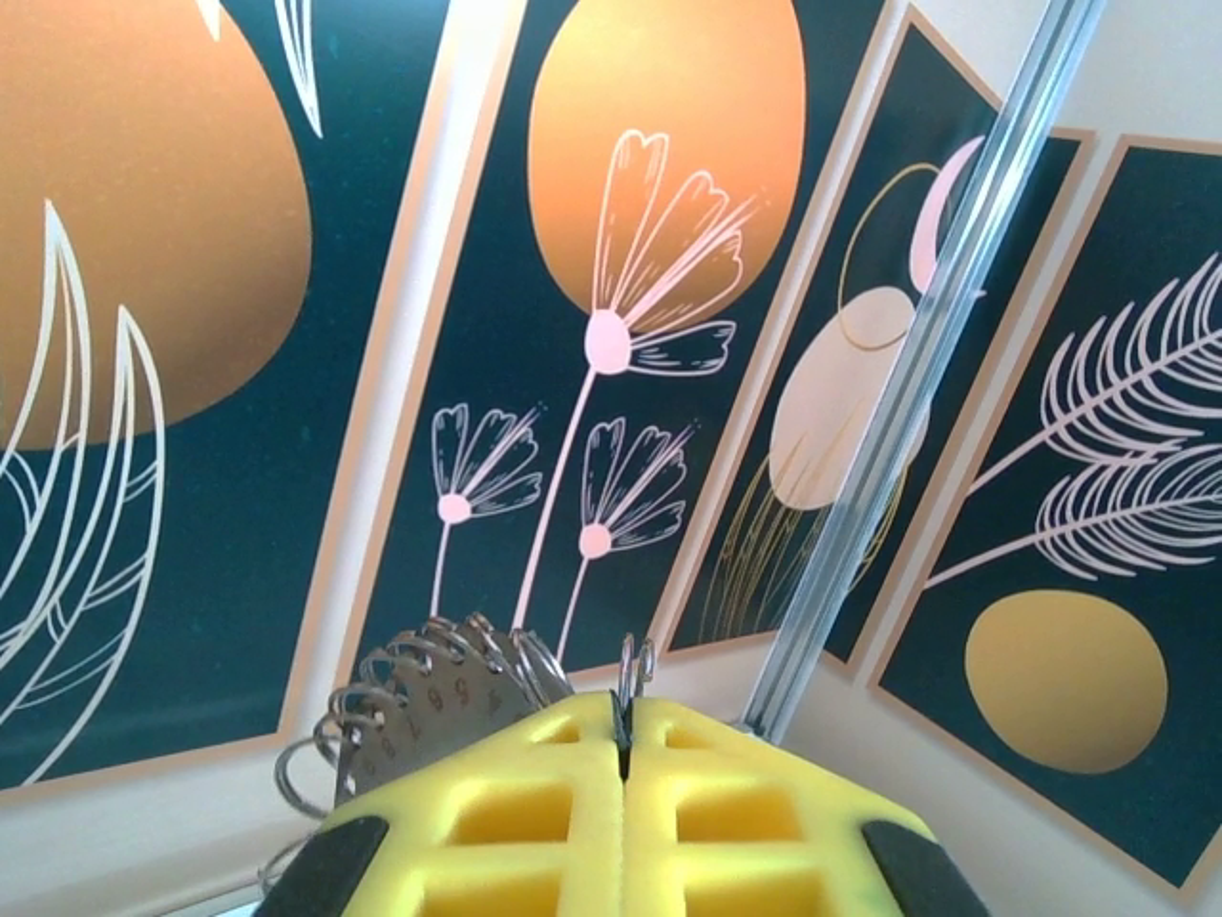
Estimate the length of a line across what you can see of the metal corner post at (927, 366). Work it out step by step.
Physical size ≈ 4.9 cm
Endpoints: (900, 355), (942, 373)
Apparent size = sqrt((942 - 900)^2 + (373 - 355)^2) = 46 px
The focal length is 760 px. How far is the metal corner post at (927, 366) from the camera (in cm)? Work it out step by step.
Distance from the camera = focal length * physical size / apparent size = 760 * 4.9 / 46 = 81.0 cm
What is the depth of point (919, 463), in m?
0.84
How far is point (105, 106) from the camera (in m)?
0.31
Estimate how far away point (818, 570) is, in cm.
90.1
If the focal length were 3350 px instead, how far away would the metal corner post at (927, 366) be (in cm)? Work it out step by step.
Distance from the camera = focal length * physical size / apparent size = 3350 * 4.9 / 46 = 356.8 cm
